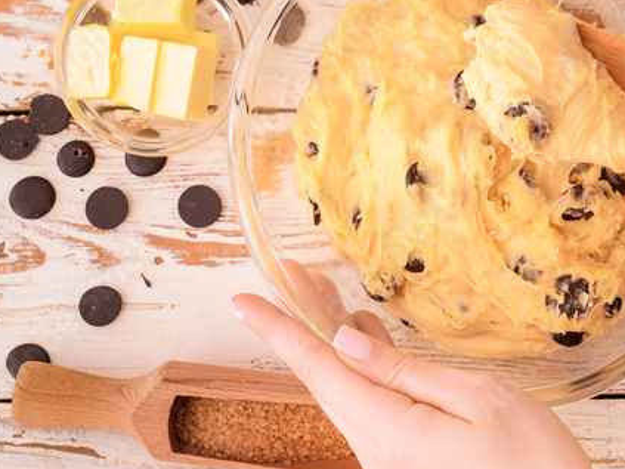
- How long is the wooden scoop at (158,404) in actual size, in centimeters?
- 13.6 centimeters
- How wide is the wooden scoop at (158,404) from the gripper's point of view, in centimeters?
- 3.6 centimeters
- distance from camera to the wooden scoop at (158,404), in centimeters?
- 49.8 centimeters
